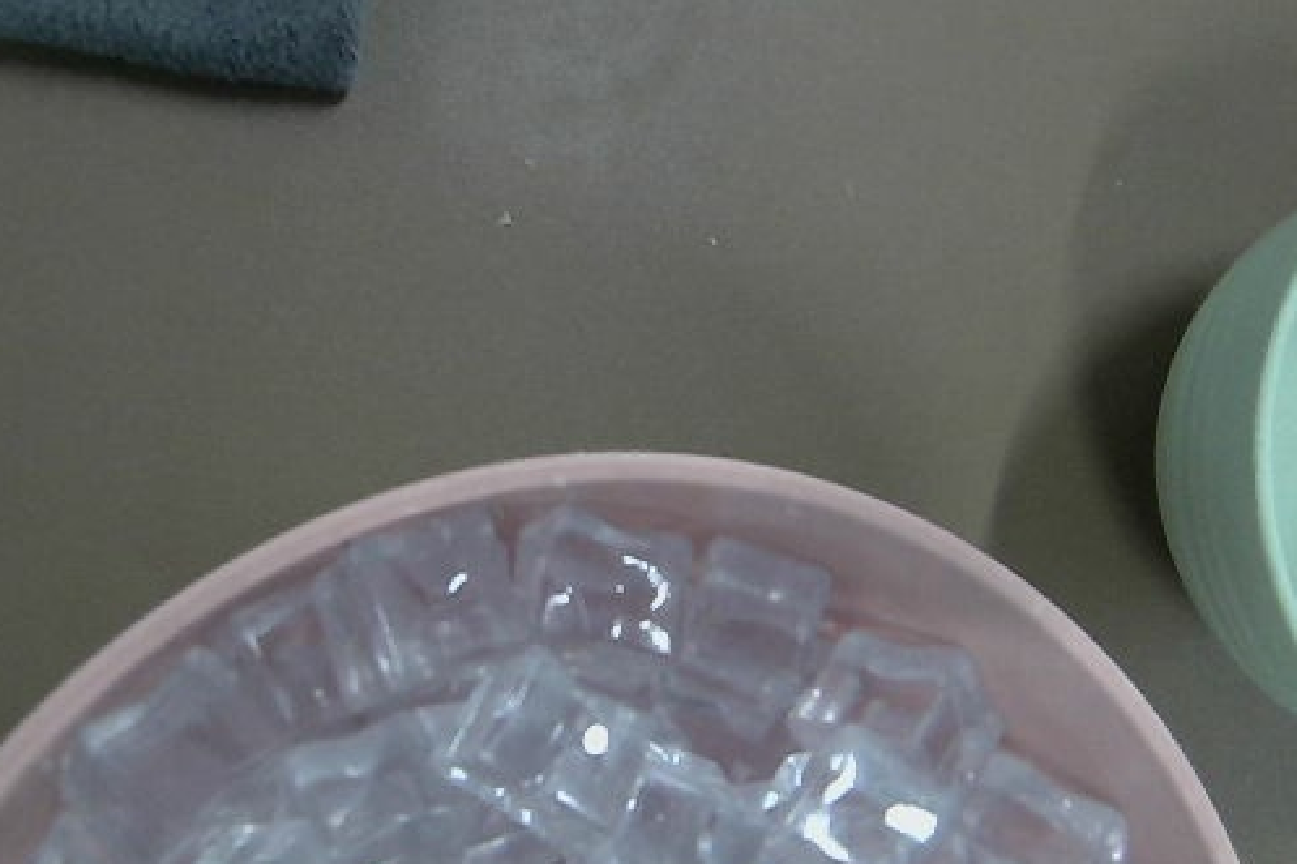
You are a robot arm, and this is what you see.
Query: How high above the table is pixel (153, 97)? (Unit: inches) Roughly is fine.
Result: Relative to the table, the height of pixel (153, 97) is 0in.
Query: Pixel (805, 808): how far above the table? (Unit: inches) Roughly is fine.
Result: Pixel (805, 808) is 3in above the table.
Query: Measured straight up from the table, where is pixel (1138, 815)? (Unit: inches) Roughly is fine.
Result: Measured up from the table, pixel (1138, 815) is at 4in.
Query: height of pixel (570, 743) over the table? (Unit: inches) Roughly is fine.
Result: Pixel (570, 743) is 3in above the table.
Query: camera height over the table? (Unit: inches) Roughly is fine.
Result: The camera is 10in above the table.
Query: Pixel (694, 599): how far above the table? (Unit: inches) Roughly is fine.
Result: Pixel (694, 599) is 3in above the table.
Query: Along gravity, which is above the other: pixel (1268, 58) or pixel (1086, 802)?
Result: Of pixel (1268, 58) and pixel (1086, 802), pixel (1086, 802) is higher.
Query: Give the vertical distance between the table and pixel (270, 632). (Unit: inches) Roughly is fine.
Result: Measured up from the table, pixel (270, 632) is at 3in.
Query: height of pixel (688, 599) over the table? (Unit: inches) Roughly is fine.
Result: Relative to the table, the height of pixel (688, 599) is 3in.
